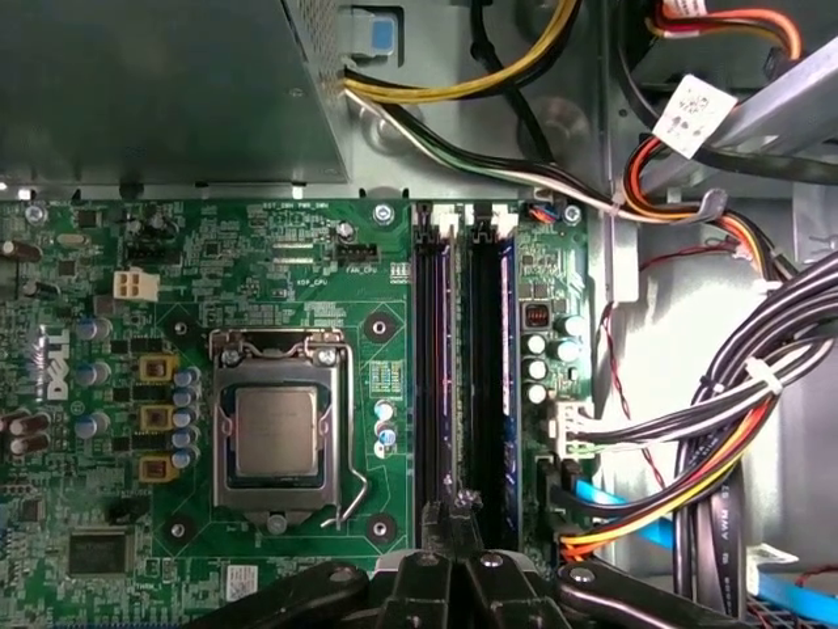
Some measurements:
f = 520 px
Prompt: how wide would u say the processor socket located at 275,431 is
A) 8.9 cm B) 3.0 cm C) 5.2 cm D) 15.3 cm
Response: B)

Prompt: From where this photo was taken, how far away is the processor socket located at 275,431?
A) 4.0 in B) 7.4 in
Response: B)

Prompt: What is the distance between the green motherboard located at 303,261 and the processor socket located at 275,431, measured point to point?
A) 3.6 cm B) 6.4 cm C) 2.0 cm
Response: B)

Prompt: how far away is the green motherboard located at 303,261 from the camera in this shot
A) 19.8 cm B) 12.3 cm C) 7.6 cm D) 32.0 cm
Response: A)

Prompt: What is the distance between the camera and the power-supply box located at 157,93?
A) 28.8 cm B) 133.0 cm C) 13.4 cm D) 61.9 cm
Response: C)

